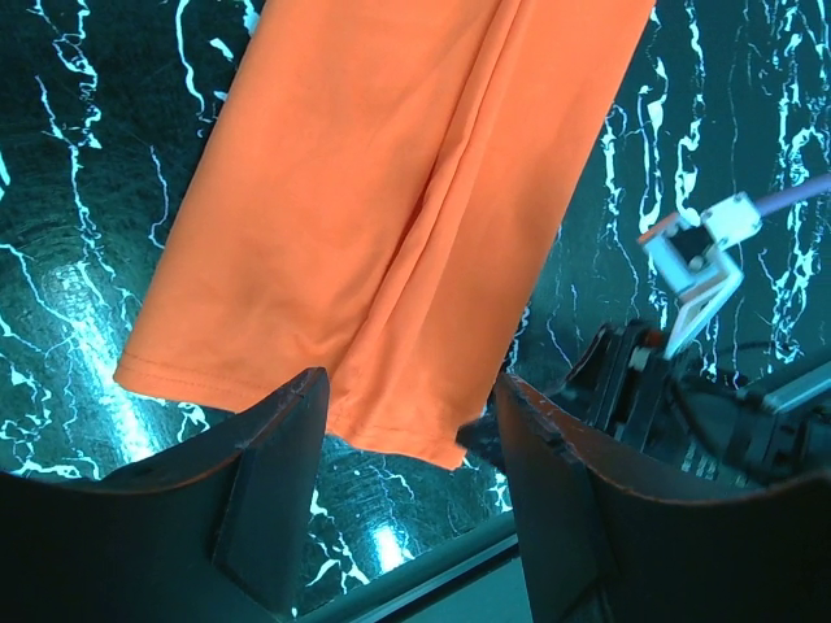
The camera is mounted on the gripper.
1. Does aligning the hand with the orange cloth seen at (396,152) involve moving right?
Nope.
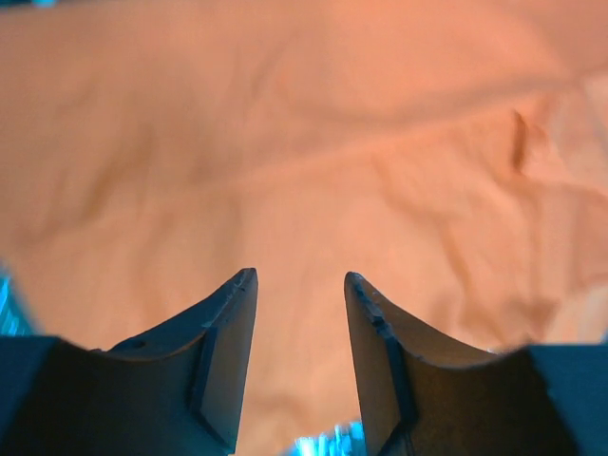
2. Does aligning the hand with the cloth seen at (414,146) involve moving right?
Yep.
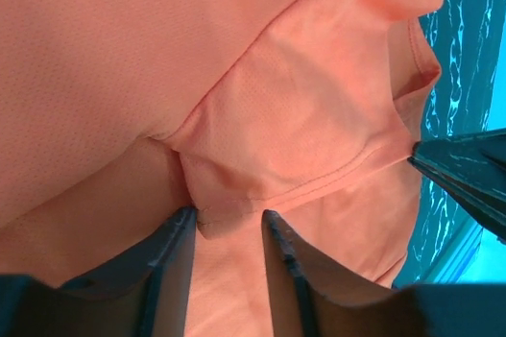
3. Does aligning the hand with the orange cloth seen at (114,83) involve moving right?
Nope.
